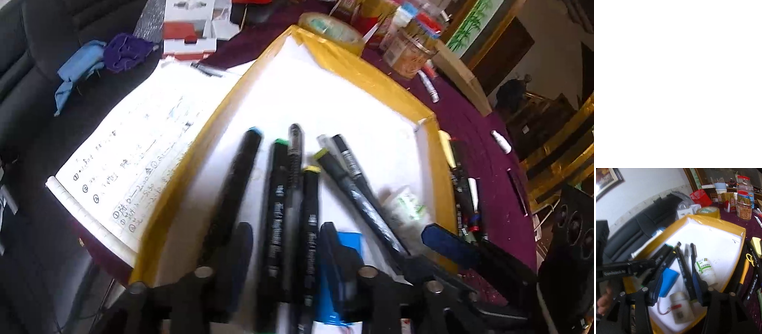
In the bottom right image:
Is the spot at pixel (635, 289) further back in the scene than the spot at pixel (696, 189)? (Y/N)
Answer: N
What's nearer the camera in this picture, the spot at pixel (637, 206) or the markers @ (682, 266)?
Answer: the markers @ (682, 266)
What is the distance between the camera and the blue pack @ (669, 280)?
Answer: 156mm
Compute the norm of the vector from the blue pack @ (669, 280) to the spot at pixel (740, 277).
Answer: 155mm
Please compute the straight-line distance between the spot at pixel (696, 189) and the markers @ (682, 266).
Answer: 1717mm
